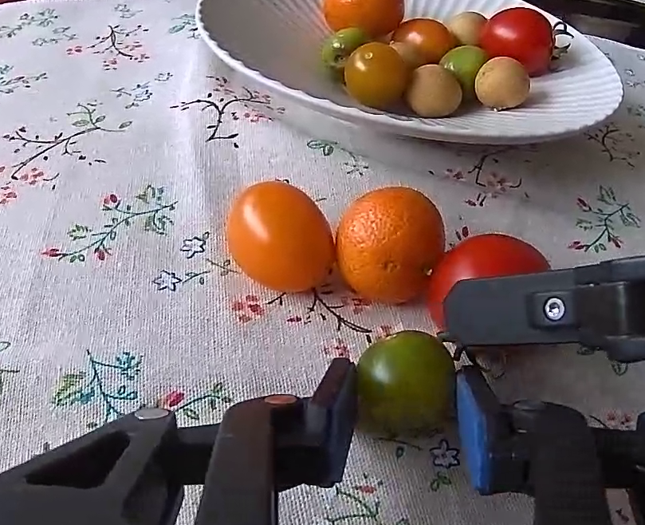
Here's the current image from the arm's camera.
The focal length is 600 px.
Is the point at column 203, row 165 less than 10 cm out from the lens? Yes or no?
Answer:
no
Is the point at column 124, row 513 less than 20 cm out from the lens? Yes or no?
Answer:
yes
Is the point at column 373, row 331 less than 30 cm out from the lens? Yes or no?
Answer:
yes
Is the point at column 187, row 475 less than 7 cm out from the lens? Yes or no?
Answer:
no
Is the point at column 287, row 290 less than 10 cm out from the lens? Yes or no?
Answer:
no
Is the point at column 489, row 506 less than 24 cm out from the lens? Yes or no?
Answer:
yes
